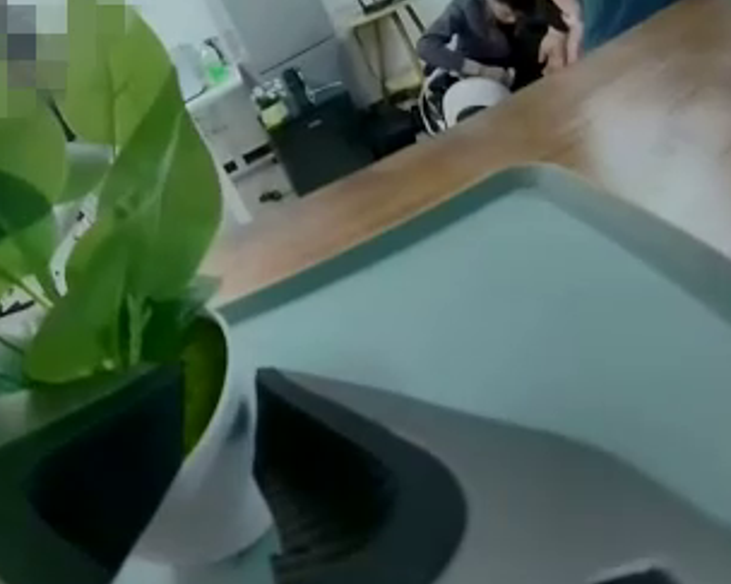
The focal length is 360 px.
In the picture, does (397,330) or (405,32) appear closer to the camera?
(397,330)

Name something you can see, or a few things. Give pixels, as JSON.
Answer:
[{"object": "tray", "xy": [580, 340]}]

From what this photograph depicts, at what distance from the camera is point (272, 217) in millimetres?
348

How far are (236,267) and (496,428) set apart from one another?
0.749ft

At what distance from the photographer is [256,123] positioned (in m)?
2.29

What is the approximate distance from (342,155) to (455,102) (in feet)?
1.83

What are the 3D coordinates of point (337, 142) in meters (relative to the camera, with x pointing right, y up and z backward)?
(-0.099, 0.676, -1.613)

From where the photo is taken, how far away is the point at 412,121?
1864 millimetres

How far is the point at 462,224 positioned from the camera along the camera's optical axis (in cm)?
25.7

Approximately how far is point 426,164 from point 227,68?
1.59 metres

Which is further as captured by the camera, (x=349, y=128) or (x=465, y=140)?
(x=349, y=128)

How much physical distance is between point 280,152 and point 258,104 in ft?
0.81

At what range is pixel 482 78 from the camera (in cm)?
139.1

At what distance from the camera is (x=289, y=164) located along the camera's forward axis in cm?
160.7

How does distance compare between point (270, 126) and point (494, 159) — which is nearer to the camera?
point (494, 159)

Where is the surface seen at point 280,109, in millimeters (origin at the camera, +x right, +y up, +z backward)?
(-342, 806, -1463)

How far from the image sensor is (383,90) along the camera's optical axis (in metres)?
2.10

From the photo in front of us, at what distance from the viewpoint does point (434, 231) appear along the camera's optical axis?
0.847ft
